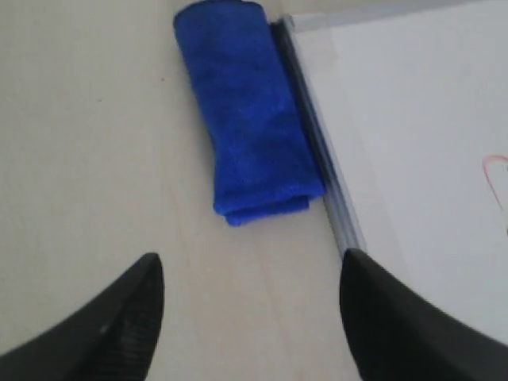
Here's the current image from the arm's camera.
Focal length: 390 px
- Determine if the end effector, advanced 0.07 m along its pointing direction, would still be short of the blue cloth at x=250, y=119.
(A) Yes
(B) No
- (A) Yes
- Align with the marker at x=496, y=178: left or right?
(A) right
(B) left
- (A) right
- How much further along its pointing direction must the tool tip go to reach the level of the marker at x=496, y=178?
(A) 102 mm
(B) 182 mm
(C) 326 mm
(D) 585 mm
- (B) 182 mm
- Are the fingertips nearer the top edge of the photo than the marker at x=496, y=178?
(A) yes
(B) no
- (B) no
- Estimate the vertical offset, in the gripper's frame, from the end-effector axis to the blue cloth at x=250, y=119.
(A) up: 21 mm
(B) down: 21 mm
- (A) up: 21 mm
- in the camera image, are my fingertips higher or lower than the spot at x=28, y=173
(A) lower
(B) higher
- (A) lower
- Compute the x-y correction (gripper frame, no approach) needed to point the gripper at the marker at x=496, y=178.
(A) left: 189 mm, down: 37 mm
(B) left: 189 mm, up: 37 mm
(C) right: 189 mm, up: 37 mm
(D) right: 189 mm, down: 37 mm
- (D) right: 189 mm, down: 37 mm
